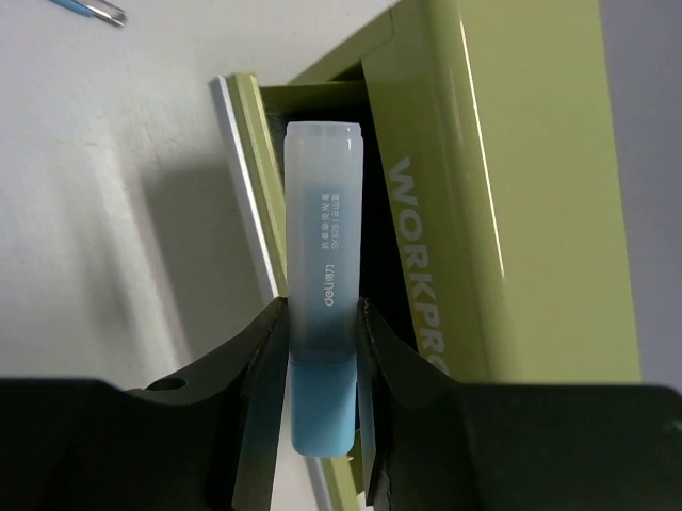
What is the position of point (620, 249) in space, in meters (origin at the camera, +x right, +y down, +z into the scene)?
(0.179, -0.008, 0.264)

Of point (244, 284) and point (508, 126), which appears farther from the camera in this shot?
point (244, 284)

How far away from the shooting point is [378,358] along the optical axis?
9.1cm

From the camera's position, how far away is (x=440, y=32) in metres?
0.182

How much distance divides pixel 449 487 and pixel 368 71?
0.733ft

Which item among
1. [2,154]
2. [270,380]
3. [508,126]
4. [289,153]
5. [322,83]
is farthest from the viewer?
[2,154]

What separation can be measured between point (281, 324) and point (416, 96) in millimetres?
139

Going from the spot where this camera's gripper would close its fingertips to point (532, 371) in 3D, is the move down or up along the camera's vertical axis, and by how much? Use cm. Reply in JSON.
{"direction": "down", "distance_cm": 3.9}

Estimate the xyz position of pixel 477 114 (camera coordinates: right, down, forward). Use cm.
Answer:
(6.2, -6.7, 18.9)

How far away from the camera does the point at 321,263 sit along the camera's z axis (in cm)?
12.7

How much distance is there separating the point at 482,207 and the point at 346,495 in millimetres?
170

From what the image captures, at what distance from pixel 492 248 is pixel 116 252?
24.5cm

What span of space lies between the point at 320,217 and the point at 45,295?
234 millimetres

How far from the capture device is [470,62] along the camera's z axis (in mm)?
184

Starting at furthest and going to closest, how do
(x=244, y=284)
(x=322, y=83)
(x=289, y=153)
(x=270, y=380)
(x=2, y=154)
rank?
(x=244, y=284) > (x=2, y=154) > (x=322, y=83) > (x=289, y=153) > (x=270, y=380)

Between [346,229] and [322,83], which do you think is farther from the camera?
[322,83]

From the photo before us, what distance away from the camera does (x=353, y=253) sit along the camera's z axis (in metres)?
0.129

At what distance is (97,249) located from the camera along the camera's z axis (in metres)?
0.281

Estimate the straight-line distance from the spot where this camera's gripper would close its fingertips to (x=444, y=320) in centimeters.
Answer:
9.9

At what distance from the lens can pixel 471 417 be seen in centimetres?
3.2

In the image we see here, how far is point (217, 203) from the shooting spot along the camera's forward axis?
0.327 m

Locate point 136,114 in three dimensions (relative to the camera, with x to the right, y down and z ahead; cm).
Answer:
(-14.5, -10.5, 29.4)

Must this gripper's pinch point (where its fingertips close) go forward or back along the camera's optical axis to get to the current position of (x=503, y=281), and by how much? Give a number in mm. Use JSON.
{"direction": "forward", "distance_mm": 53}

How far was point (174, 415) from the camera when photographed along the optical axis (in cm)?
4.4

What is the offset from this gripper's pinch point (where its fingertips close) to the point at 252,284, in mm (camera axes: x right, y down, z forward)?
(-67, 2, 193)

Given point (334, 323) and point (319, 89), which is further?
point (319, 89)

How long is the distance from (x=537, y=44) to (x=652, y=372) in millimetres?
450
